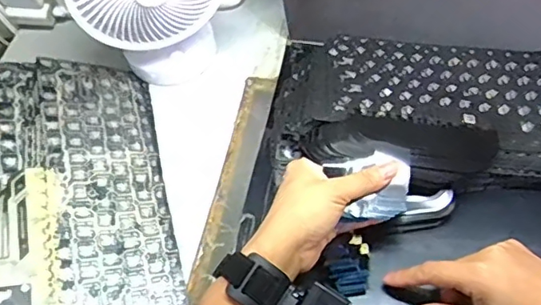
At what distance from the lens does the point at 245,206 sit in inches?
20.58

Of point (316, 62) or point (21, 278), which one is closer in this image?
point (21, 278)

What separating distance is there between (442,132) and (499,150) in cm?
5.4

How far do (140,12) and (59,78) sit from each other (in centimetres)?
11.9

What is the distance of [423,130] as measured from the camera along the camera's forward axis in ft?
1.550

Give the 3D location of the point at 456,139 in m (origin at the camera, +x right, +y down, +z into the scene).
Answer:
(0.164, -0.011, 0.471)

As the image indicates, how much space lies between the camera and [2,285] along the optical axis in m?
0.437

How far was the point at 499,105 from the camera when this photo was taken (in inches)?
19.43

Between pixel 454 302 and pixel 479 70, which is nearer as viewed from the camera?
pixel 454 302

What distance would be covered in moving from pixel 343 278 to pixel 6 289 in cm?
26.3

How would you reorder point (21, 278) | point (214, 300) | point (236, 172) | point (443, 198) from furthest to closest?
point (236, 172) → point (443, 198) → point (21, 278) → point (214, 300)

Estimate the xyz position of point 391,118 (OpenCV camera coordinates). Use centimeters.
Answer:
(10.5, -2.9, 47.2)

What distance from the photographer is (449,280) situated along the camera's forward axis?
0.395 meters

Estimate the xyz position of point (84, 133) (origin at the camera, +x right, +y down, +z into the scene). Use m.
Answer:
(-0.179, -0.018, 0.544)

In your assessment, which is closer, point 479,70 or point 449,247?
point 449,247

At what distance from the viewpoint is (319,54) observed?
1.757 ft

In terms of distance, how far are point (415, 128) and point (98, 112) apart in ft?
1.033

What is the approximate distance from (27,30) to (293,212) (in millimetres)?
460

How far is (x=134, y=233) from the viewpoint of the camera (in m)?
0.501

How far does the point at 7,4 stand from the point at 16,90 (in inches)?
6.29

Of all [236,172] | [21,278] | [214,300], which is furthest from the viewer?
[236,172]

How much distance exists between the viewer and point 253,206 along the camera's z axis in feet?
1.719

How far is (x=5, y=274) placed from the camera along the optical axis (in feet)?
1.456
